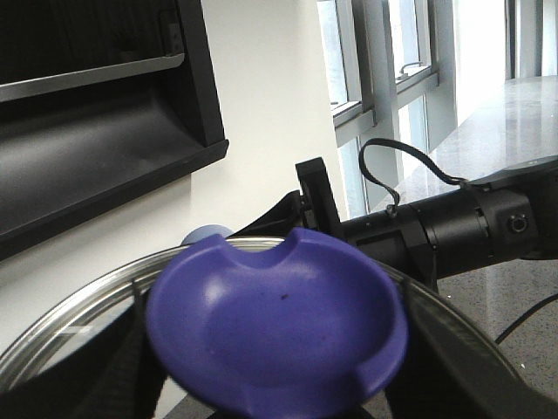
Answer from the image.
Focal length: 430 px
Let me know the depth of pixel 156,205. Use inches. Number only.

21.2

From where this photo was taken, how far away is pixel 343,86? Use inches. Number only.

68.4

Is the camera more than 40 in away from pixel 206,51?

no

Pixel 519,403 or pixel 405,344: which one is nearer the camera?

pixel 519,403

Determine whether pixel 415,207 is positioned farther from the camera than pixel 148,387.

yes

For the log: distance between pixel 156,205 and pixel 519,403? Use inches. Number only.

20.1

